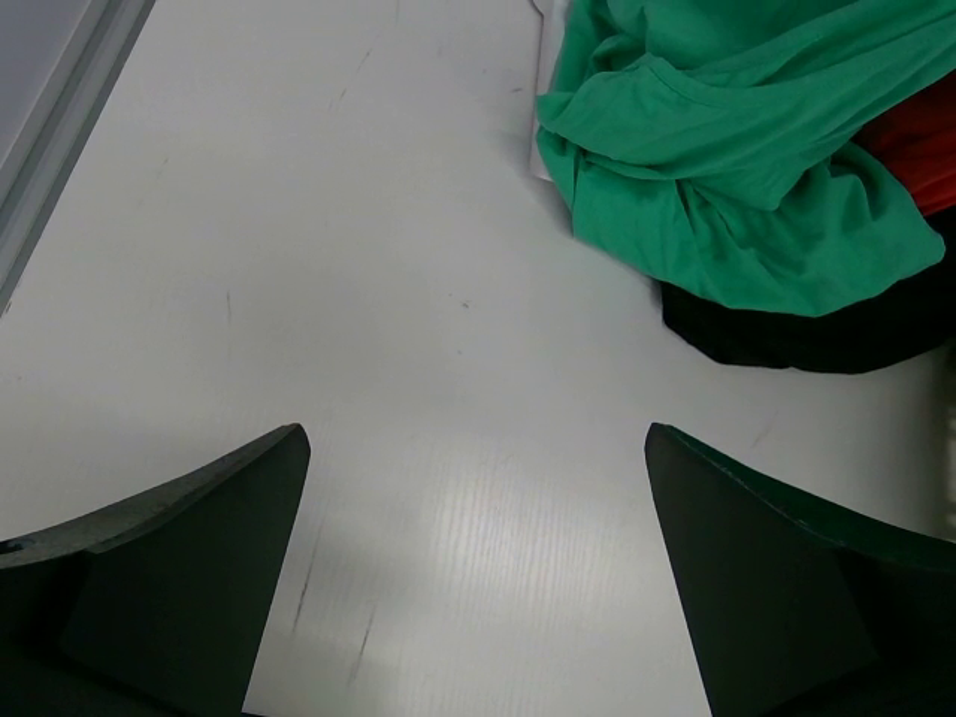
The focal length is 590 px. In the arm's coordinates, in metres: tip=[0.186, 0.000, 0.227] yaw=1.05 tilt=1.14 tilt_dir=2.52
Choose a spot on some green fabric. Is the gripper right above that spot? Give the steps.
Green fabric: pixel (702, 120)
Where the gripper would land: (407, 481)
Gap right in the picture: about 0.150 m
Gap up in the picture: about 0.193 m
Picture right, in the arm's axes = (cos(yaw), sin(yaw)) = (cos(1.05), sin(1.05)) = (0.498, 0.867)
Picture up, in the arm's axes = (-sin(yaw), cos(yaw)) = (-0.867, 0.498)
Move = gap right * picture right + gap up * picture up = 0.150 * (0.498, 0.867) + 0.193 * (-0.867, 0.498) = (-0.093, 0.226) m
New position = tip + move = (0.186, 0.000) + (-0.093, 0.226) = (0.093, 0.226) m
Distance to move = sqrt((-0.093)^2 + 0.226^2) = 0.244 m
Lined up (within 0.02 m)? 0.244 >= 0.02, so no
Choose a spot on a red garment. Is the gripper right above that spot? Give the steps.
Red garment: pixel (911, 138)
Where the gripper would land: (407, 481)
Gap right in the picture: about 0.299 m
Gap up in the picture: about 0.206 m
Picture right, in the arm's axes = (cos(yaw), sin(yaw)) = (cos(1.05), sin(1.05)) = (0.498, 0.867)
Picture up, in the arm's axes = (-sin(yaw), cos(yaw)) = (-0.867, 0.498)
Move = gap right * picture right + gap up * picture up = 0.299 * (0.498, 0.867) + 0.206 * (-0.867, 0.498) = (-0.030, 0.362) m
New position = tip + move = (0.186, 0.000) + (-0.030, 0.362) = (0.156, 0.362) m
Distance to move = sqrt((-0.030)^2 + 0.362^2) = 0.363 m
Lined up (within 0.02 m)? 0.363 >= 0.02, so no
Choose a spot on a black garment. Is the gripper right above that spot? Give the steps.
Black garment: pixel (904, 321)
Where the gripper would land: (407, 481)
Gap right in the picture: about 0.365 m
Gap up in the picture: about 0.118 m
Picture right, in the arm's axes = (cos(yaw), sin(yaw)) = (cos(1.05), sin(1.05)) = (0.498, 0.867)
Picture up, in the arm's axes = (-sin(yaw), cos(yaw)) = (-0.867, 0.498)
Move = gap right * picture right + gap up * picture up = 0.365 * (0.498, 0.867) + 0.118 * (-0.867, 0.498) = (0.079, 0.375) m
New position = tip + move = (0.186, 0.000) + (0.079, 0.375) = (0.265, 0.375) m
Distance to move = sqrt(0.079^2 + 0.375^2) = 0.383 m
Lined up (within 0.02 m)? 0.383 >= 0.02, so no
